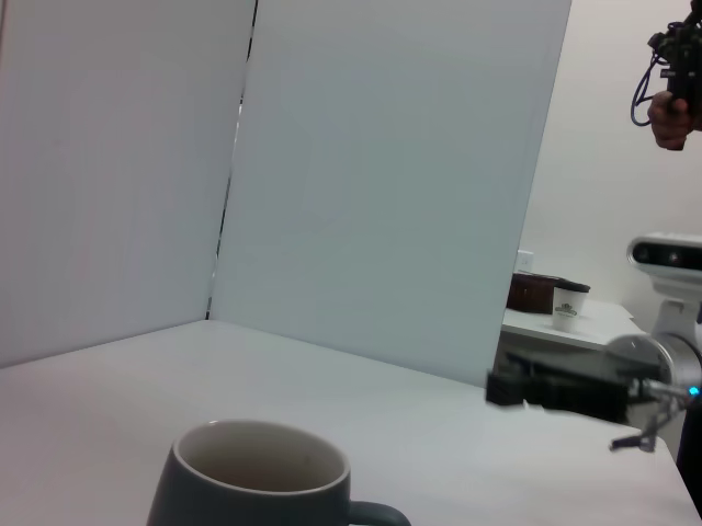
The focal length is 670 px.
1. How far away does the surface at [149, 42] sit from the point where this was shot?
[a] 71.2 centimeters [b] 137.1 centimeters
a
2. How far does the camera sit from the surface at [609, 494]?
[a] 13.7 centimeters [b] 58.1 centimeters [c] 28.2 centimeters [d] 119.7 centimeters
b
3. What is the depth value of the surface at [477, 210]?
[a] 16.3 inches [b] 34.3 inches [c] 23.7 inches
b
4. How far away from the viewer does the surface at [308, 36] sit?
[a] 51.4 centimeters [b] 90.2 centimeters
b
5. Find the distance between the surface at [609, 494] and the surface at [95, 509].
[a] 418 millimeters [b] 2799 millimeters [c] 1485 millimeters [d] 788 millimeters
a
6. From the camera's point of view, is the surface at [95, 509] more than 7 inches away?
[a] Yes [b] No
a
